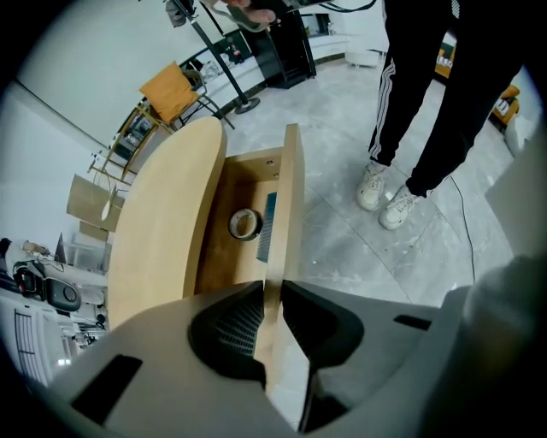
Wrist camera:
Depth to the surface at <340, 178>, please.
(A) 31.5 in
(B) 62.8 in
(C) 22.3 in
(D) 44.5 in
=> C
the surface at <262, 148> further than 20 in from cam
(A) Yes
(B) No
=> A
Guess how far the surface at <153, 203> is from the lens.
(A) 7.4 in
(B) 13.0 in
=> A
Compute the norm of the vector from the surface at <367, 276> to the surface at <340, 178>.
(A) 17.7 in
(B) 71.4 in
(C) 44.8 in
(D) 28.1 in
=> A
